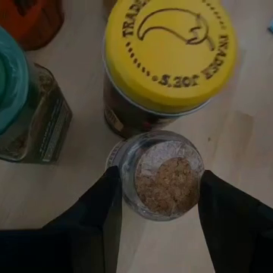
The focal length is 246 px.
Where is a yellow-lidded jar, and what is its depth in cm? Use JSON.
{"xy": [169, 52], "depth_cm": 8.3}
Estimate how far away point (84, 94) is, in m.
0.186
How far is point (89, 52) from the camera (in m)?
0.190
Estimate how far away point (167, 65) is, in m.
0.082
